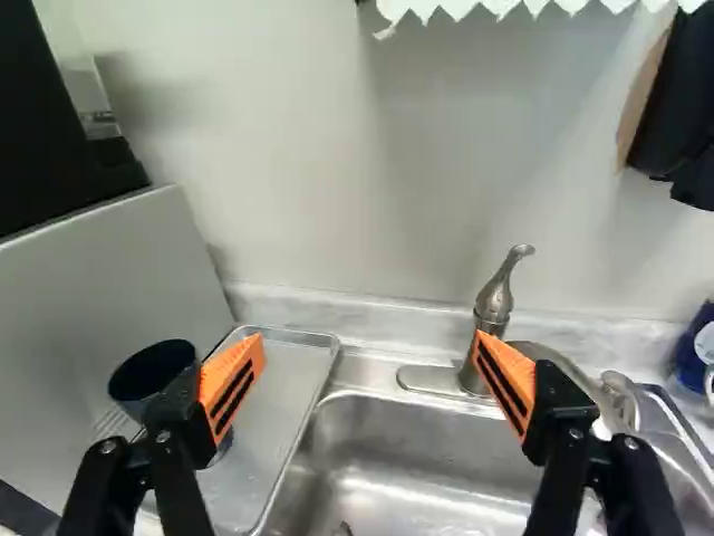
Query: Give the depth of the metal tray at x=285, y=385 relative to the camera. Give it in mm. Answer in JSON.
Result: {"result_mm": 473}
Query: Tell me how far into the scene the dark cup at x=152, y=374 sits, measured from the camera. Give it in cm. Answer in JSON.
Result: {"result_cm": 33.3}
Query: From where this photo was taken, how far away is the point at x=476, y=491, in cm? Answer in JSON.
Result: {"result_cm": 47.9}
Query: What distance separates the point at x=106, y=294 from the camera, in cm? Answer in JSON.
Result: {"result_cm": 32.5}
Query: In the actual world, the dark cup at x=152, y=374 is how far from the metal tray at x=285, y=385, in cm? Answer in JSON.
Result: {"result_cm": 20.0}
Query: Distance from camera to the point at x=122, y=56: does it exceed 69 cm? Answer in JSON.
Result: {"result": false}
